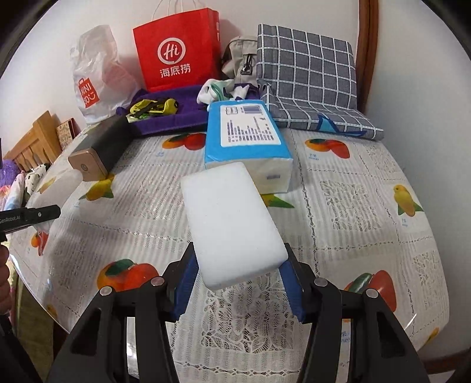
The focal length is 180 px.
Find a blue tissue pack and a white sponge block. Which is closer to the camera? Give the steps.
Blue tissue pack: pixel (246, 133), depth ≈ 19.4 cm
White sponge block: pixel (232, 224), depth ≈ 10.4 cm
Compare the depths: 10.4 < 19.4
Closer: white sponge block
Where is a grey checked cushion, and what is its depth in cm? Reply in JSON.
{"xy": [306, 74], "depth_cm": 33.8}
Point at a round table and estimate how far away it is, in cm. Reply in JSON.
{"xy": [353, 206], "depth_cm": 19.5}
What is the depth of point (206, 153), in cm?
17.7
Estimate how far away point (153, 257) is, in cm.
16.4
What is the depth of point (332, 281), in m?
0.142
